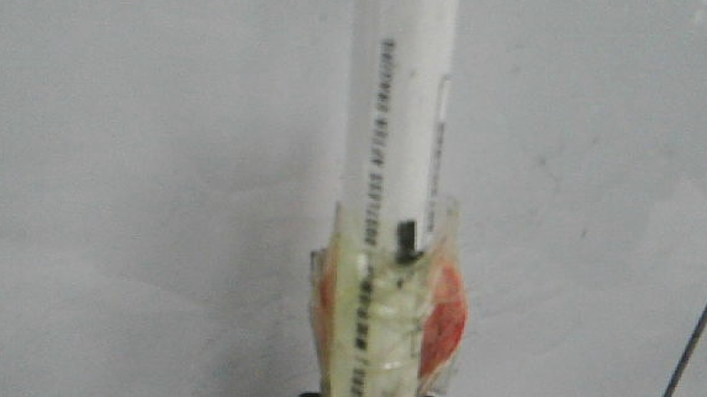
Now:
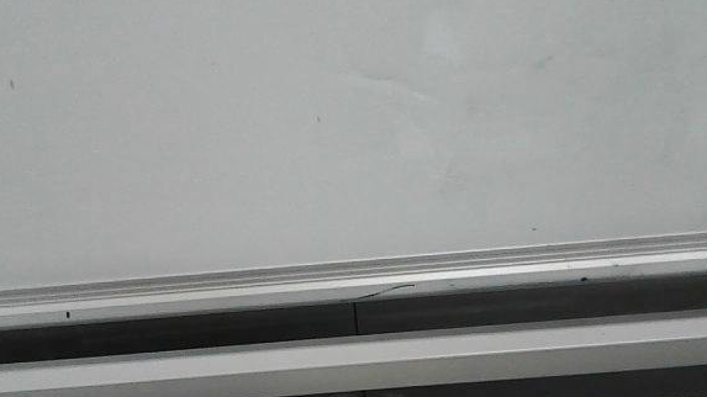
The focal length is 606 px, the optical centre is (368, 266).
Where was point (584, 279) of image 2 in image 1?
out of view
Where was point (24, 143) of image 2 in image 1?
out of view
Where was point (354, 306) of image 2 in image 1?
out of view
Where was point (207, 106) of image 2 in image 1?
out of view
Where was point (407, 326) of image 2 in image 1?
out of view
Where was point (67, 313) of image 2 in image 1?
out of view
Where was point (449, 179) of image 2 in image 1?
out of view
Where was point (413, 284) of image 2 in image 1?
out of view
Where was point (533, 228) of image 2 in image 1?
out of view
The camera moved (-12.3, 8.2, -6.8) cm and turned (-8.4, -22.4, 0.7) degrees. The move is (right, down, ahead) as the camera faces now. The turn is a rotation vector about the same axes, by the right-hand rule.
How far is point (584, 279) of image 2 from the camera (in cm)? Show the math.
Match in image 1: out of view, so can't triangulate
Estimated depth ≈ 26.5 cm
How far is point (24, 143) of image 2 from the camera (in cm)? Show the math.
Match in image 1: out of view, so can't triangulate
Estimated depth ≈ 22.3 cm
